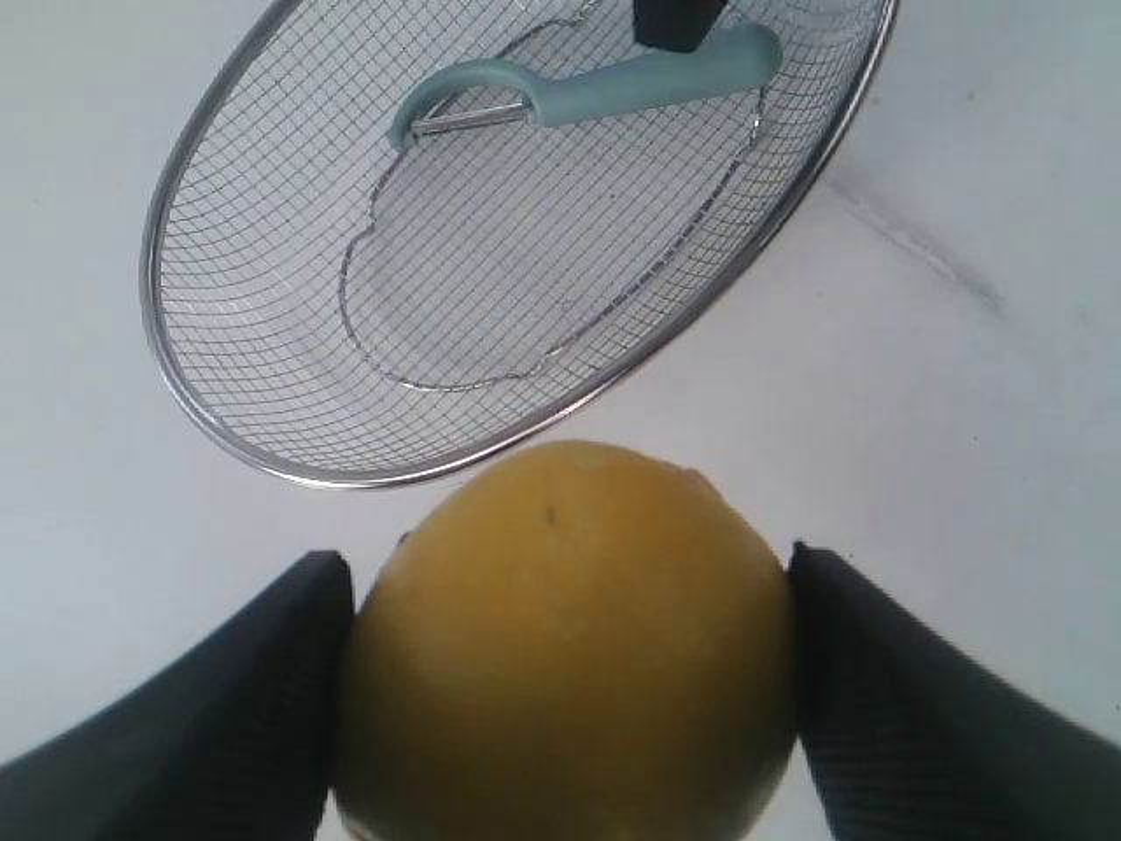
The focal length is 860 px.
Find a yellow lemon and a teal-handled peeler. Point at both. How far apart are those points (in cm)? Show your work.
Yellow lemon: at (568, 649), depth ~ 9.0 cm
Teal-handled peeler: at (605, 97), depth ~ 35.8 cm
Offset in the image plane ~ 14.7 cm
Depth offset = 35.8 - 9.0 = 26.8 cm
Distance = sqrt(offset in the image plane**2 + depth offset**2) = sqrt(14.7**2 + 26.8**2) = 30.6 cm
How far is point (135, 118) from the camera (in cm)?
45.1
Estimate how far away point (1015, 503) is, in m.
0.285
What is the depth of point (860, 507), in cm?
29.8
